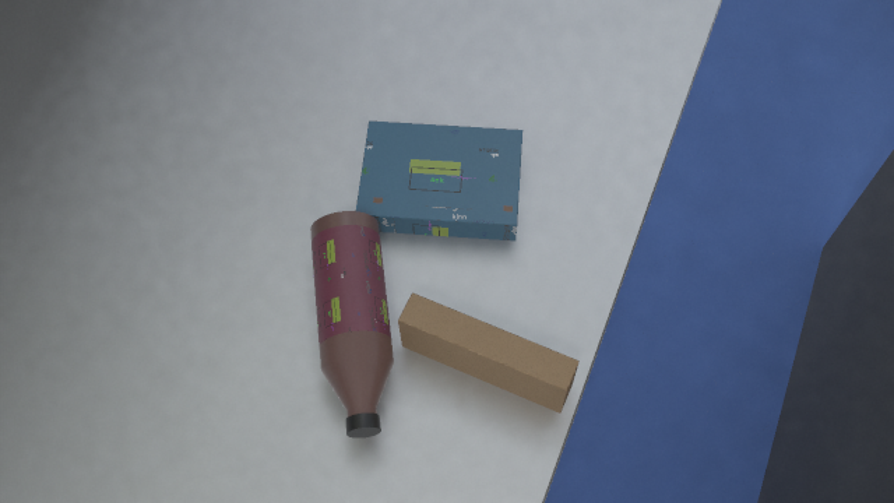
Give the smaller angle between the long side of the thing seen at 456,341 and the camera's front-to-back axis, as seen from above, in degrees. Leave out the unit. 63
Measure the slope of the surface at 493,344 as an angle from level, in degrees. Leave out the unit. 0
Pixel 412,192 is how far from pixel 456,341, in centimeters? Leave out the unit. 17.7
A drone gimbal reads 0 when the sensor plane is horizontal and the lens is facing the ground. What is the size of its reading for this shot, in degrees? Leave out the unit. 27
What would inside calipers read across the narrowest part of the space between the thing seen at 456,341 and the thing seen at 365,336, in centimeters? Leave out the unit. 0.8
